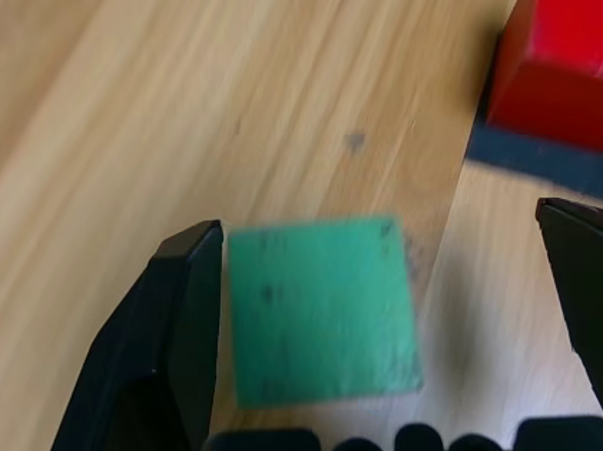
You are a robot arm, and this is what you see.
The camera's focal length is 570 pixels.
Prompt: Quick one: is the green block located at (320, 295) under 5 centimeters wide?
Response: Yes.

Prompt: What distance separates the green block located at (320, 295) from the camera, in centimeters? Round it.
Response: 12

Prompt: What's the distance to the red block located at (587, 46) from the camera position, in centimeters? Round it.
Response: 15

